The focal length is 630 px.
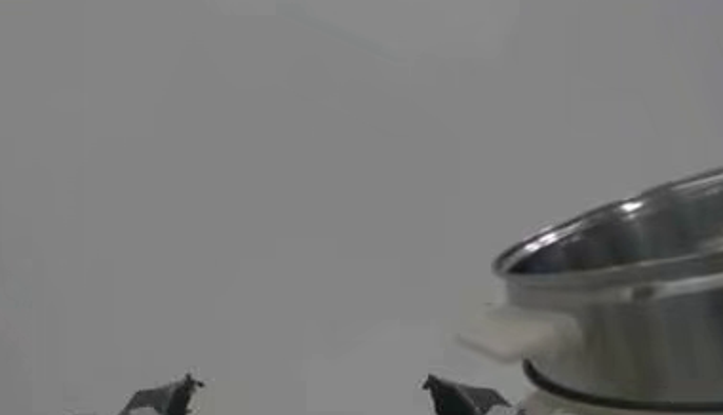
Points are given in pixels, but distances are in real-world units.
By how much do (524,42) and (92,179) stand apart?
1.490 ft

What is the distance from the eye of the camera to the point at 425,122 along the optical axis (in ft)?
2.086

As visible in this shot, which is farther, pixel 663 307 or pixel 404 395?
pixel 404 395

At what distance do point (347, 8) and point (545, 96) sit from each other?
0.816 feet

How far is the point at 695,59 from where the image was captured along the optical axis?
2.825 ft

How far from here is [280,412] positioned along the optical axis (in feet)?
1.919

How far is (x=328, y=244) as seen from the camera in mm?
599

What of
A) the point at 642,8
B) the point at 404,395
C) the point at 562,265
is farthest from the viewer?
the point at 642,8

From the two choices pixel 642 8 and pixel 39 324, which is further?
pixel 642 8

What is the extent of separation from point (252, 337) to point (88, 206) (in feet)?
0.623

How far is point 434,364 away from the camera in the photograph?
0.642 metres

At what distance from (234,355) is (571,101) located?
477 mm

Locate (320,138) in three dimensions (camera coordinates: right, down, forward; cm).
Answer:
(-4.0, -6.4, 59.6)

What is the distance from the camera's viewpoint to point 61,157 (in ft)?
1.685

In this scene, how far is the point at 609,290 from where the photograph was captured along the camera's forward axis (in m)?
0.322

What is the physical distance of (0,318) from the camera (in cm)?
49.6

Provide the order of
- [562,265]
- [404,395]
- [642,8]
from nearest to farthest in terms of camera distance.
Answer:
[562,265], [404,395], [642,8]

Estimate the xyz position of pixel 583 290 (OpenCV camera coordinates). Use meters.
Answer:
(0.111, 0.043, 0.334)

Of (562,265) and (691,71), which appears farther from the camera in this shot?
(691,71)

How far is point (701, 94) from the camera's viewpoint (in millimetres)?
858

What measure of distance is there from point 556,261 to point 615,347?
15.1cm

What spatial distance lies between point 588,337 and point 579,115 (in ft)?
1.609

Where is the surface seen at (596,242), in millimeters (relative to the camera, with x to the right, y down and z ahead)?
(173, 28, 495)
